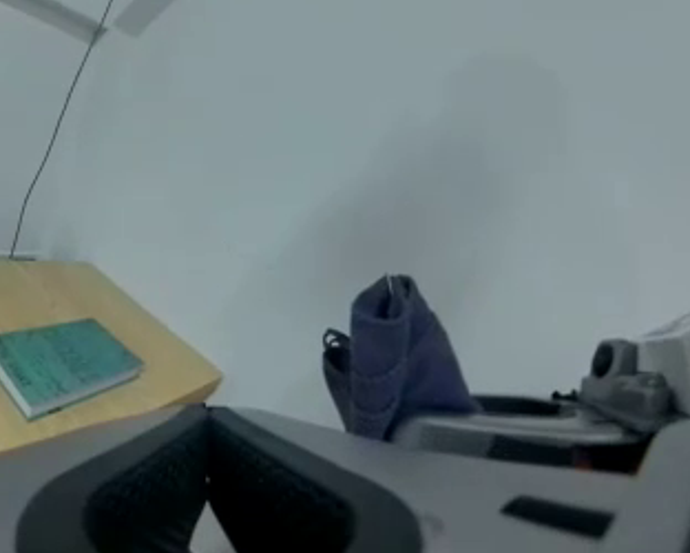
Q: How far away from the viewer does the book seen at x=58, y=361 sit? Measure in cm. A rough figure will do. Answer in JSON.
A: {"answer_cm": 40}
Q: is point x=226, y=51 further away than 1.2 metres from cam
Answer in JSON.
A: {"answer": false}
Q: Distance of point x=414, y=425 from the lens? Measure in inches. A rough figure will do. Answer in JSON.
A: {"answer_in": 6}
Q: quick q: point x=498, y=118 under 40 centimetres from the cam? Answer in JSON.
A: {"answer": false}
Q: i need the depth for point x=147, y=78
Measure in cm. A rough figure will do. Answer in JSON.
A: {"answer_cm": 76}
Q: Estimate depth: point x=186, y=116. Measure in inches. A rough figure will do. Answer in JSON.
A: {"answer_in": 29}
